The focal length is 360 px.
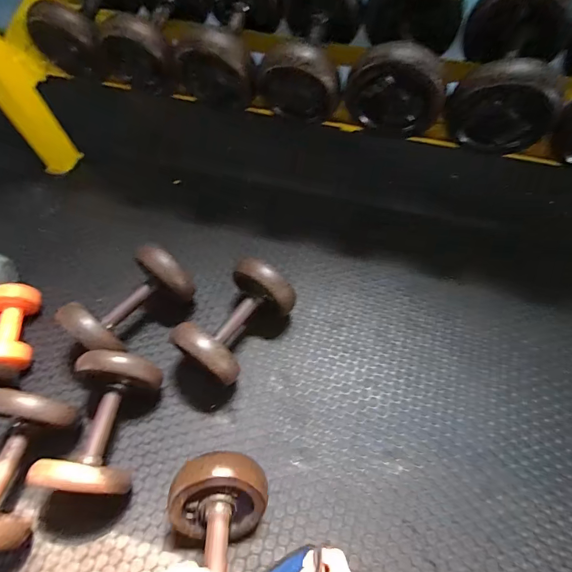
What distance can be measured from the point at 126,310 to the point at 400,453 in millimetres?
586

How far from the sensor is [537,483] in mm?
586

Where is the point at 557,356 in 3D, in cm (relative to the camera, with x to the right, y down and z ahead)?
(54.6, 14.3, 68.8)

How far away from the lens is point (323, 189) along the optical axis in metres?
0.91

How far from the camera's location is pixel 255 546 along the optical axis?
0.57 m

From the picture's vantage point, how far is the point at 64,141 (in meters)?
0.99

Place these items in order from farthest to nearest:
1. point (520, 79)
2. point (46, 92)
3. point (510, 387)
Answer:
1. point (46, 92)
2. point (510, 387)
3. point (520, 79)

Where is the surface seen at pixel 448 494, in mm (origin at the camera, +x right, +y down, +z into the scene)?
(279, 357, 585)

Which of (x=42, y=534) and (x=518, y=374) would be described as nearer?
(x=42, y=534)

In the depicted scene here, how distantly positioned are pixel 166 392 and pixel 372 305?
1.510 feet

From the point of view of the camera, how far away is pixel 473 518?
0.56 meters

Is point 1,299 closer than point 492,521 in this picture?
No

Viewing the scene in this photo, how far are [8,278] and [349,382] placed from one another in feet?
2.51

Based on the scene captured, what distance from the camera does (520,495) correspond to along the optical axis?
0.58m

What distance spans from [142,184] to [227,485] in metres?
0.79

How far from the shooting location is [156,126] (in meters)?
0.94

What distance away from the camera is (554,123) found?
1.919 feet

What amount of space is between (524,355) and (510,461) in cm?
21.0

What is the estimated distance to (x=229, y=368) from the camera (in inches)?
24.21

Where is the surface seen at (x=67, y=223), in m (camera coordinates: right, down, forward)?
(-0.569, -0.162, 0.988)

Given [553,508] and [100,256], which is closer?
[553,508]

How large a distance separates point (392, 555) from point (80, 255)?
96.3 centimetres

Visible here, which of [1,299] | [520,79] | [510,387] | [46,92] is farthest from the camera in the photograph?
[46,92]
